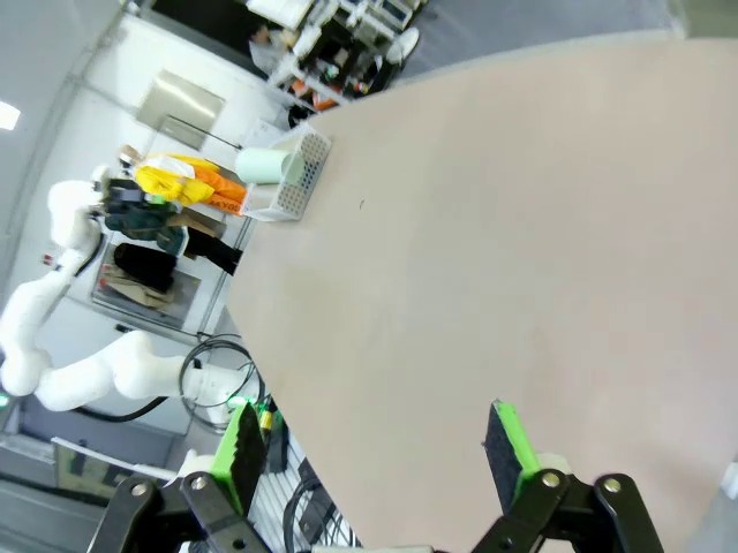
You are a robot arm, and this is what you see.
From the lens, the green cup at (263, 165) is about 87 cm away.
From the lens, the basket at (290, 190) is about 83 cm away.
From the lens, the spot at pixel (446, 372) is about 39 cm away.
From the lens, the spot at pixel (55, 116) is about 297 cm away.
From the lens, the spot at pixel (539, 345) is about 32 cm away.
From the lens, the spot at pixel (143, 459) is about 437 cm away.
